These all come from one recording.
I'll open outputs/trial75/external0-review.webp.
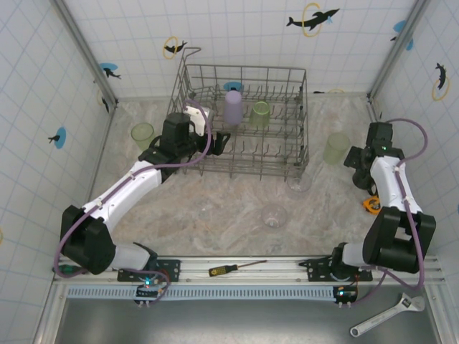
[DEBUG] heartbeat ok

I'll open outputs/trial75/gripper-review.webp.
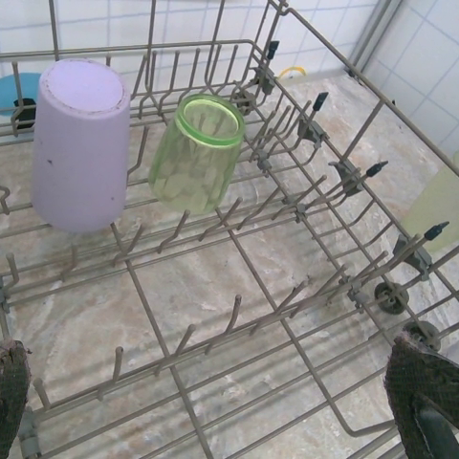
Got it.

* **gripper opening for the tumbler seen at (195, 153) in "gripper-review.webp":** 7 centimeters
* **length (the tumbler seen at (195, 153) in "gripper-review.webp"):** 12 centimeters
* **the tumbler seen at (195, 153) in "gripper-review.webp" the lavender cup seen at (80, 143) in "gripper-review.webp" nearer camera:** the lavender cup
